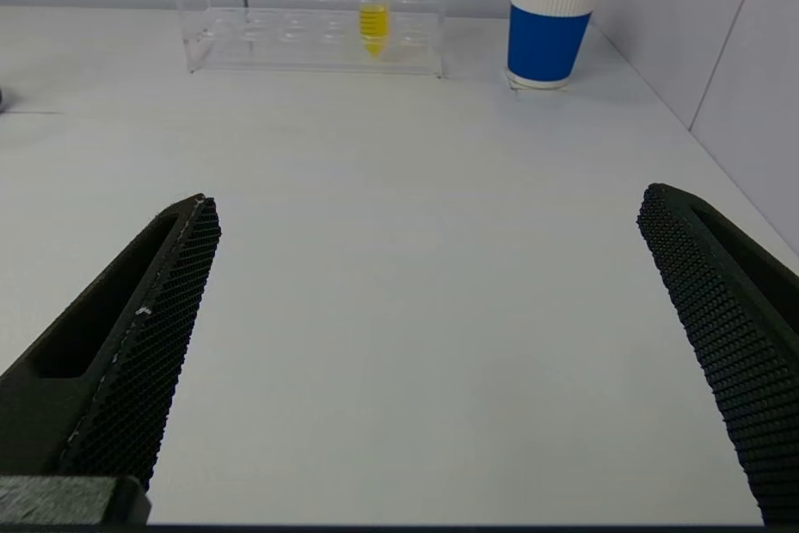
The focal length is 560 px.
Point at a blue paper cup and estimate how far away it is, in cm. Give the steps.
Location: (551, 9)
Edge pixels: (509, 23), (584, 30)
Span in pixels = √((584 - 509)² + (30 - 23)²) = 75 px
True span ≈ 6.3 cm
Distance from the camera = focal length × true span / span in pixels = 560 × 6.3 / 75 = 47.0 cm
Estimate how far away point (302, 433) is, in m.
0.23
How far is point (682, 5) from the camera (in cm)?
46.4
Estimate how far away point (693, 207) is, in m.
0.11
